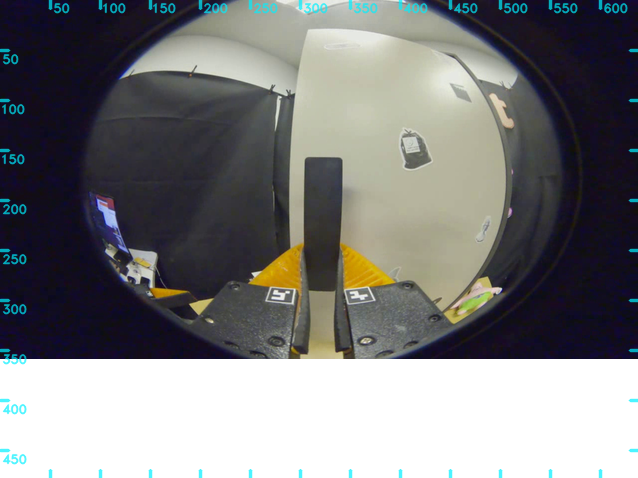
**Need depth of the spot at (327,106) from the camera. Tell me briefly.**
0.165 meters, roughly.

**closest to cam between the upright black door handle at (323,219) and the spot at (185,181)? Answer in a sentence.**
That's the upright black door handle at (323,219).

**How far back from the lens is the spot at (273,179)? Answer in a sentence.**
The depth is 1.043 meters.

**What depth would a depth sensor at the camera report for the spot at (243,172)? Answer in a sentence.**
The spot at (243,172) sits about 0.880 meters away.

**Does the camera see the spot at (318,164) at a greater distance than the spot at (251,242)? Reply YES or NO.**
NO

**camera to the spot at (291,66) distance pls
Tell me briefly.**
1.421 meters.

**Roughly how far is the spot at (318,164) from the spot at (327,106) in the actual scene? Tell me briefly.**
approx 0.093 meters

